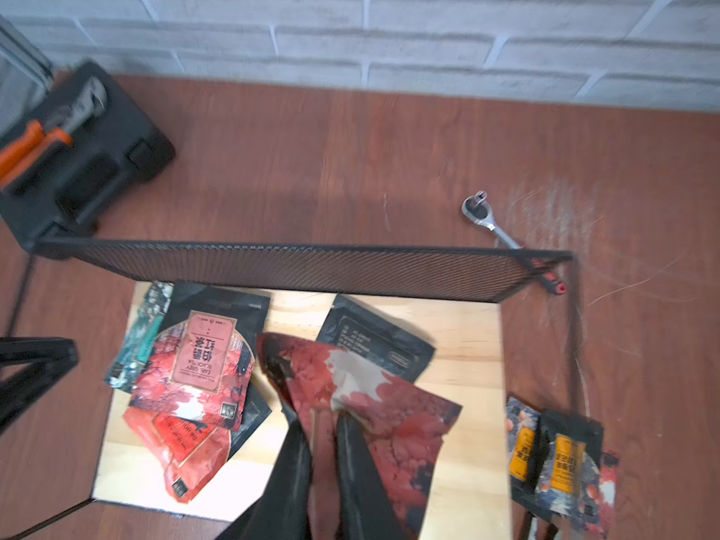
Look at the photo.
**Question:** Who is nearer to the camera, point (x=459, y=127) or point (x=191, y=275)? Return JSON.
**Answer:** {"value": "point (x=191, y=275)"}

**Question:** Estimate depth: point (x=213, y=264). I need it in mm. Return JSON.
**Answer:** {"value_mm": 187}

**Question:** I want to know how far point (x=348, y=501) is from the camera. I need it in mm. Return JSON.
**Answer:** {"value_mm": 65}

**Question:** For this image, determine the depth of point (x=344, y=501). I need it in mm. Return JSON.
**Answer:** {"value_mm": 68}

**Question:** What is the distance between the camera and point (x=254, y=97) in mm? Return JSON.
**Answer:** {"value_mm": 478}

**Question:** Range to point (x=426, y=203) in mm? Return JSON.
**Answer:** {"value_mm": 436}

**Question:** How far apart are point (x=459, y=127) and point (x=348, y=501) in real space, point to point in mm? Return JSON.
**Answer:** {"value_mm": 485}

